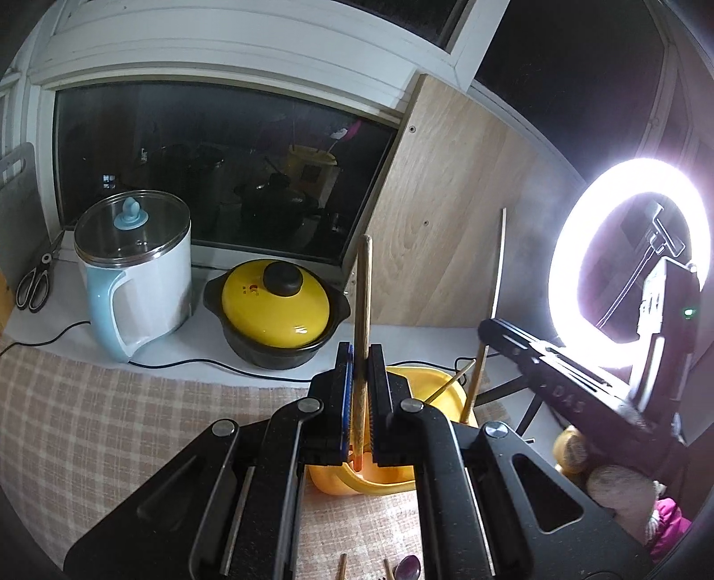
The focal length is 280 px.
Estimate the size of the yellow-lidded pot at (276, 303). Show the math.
Physical size ≈ 14.2 cm
Edge pixels: (222, 290), (329, 317)
Size in the image = √((329 - 222)² + (317 - 290)²) = 110 px
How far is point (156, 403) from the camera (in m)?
0.240
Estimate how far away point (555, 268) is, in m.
0.228
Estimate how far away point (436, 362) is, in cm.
48.3
